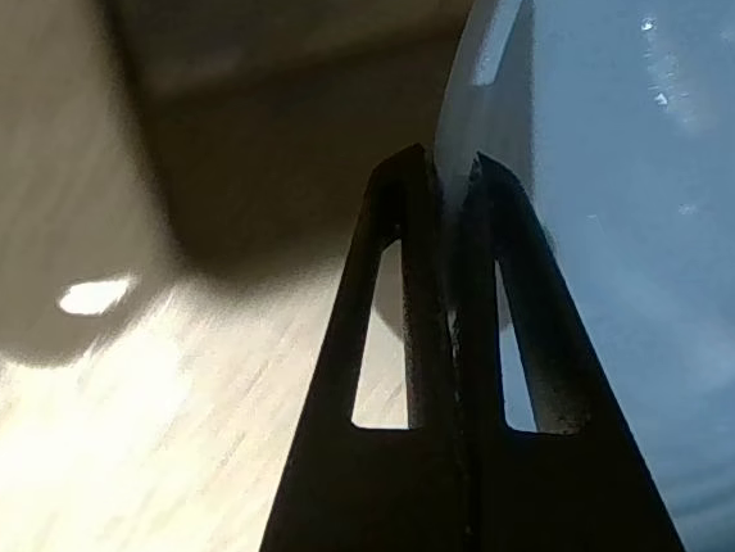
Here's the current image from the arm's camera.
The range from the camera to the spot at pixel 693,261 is 16.6 cm.
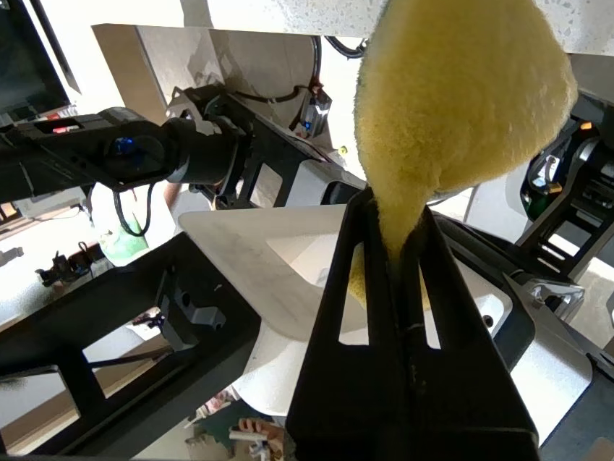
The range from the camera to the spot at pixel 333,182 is 51.5 cm.
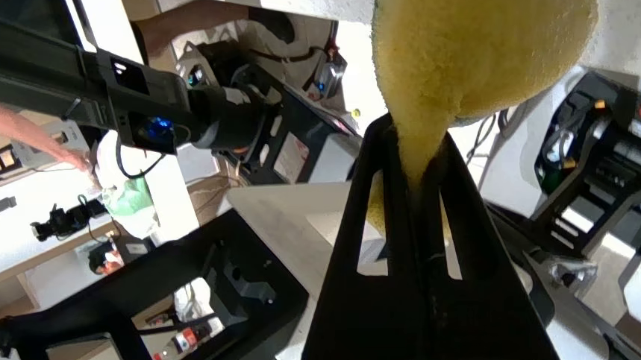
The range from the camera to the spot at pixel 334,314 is 8.0 cm.
